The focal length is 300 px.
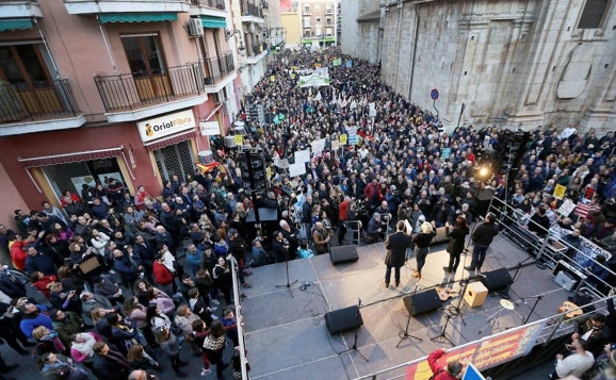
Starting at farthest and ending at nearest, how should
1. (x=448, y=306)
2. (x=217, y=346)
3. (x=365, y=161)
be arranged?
(x=365, y=161) → (x=448, y=306) → (x=217, y=346)

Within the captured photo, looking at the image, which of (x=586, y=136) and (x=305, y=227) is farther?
(x=586, y=136)

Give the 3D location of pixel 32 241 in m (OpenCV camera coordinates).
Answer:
(-7.56, 1.40, 8.35)

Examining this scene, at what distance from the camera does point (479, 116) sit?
18622 mm

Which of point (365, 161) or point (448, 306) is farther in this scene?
point (365, 161)

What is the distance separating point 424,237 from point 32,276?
9360 millimetres

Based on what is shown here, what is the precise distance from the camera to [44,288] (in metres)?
7.30

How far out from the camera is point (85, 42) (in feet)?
33.1

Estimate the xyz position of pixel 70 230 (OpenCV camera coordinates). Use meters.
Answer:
(-7.59, 1.29, 9.71)

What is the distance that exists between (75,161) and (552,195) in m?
17.4

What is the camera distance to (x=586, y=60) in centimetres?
1717

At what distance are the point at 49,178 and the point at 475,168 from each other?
16.2m

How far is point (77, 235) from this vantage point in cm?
880

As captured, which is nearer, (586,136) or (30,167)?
(30,167)

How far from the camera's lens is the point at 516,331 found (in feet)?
17.9

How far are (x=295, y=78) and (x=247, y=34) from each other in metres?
6.57

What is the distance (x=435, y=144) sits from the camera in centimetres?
1488

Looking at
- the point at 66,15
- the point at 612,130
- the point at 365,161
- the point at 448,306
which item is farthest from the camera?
the point at 612,130

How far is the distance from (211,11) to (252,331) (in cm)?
1577

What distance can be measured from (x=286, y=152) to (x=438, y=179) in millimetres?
8405

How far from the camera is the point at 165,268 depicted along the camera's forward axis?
7567 millimetres

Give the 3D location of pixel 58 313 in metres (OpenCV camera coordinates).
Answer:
(-4.82, 2.39, 5.88)

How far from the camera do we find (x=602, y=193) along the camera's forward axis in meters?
10.8
